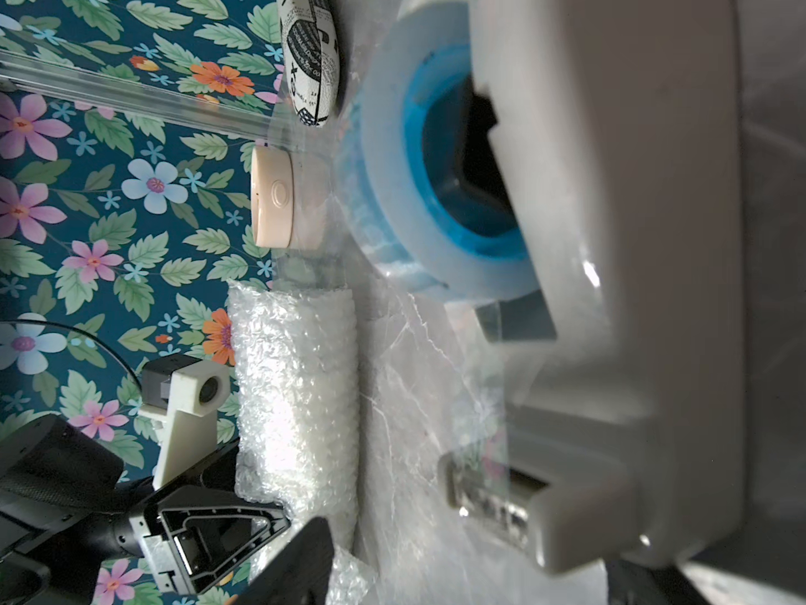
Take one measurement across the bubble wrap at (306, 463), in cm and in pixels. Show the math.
True span ≈ 7.9 cm
Edges: (237, 469), (358, 460)
Span in the image = √((358 - 237)² + (469 - 460)²) = 121 px
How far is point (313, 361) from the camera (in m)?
0.228
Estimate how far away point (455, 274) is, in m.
0.064
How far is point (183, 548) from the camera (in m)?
0.251
